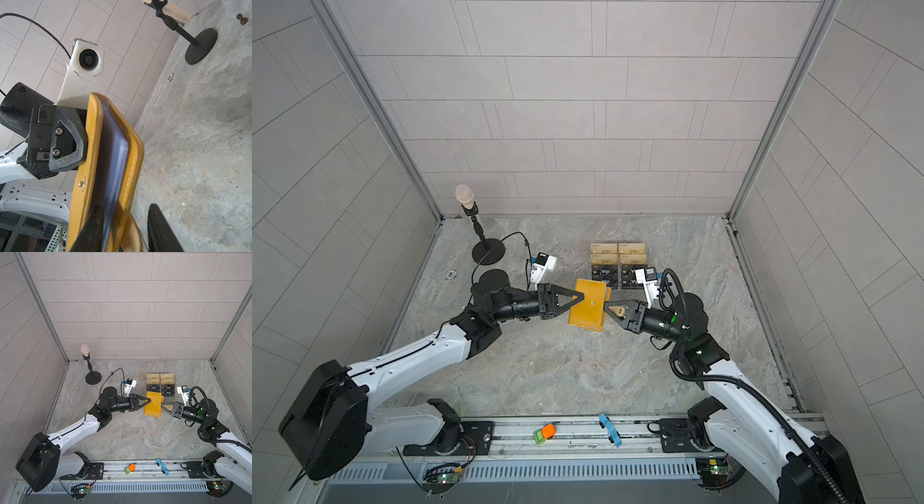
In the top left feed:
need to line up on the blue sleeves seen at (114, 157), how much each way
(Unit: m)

0.006 m to the left, 0.023 m up.

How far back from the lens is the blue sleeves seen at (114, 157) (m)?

About 0.097 m.

